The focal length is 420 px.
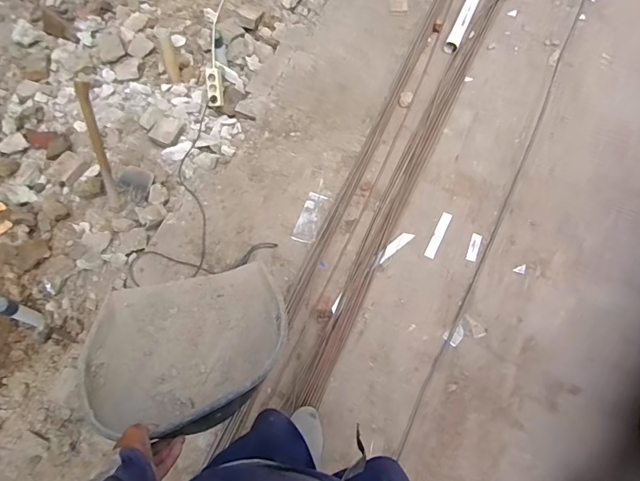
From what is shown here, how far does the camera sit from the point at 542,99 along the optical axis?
1.88 m

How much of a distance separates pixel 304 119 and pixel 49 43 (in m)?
1.43

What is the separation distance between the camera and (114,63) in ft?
6.75

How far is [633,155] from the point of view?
5.776 feet

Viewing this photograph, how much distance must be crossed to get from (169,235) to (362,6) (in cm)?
149.1

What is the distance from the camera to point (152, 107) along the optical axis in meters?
1.93

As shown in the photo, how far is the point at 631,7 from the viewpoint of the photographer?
209.9cm

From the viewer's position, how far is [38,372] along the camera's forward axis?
1.41m

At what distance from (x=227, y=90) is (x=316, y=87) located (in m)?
0.42

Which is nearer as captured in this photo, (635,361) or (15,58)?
(635,361)

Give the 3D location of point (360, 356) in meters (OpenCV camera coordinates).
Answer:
(0.138, 0.401, 1.448)

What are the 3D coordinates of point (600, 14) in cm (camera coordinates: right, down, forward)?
(139.3, -112.3, 208.7)

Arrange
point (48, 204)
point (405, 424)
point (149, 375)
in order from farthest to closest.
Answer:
point (48, 204) > point (405, 424) > point (149, 375)

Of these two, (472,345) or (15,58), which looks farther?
(15,58)

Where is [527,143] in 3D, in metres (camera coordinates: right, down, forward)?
(0.893, -0.419, 1.808)

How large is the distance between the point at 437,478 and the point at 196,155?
1.51 meters

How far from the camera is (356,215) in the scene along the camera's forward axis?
165.8 centimetres

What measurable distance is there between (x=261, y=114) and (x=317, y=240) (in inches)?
25.72

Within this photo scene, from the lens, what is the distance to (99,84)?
2021mm

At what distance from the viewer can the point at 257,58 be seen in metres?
2.09

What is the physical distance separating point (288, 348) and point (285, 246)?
1.266 feet

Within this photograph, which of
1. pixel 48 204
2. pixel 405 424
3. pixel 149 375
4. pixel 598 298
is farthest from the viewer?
pixel 48 204

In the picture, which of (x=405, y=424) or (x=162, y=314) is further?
(x=405, y=424)
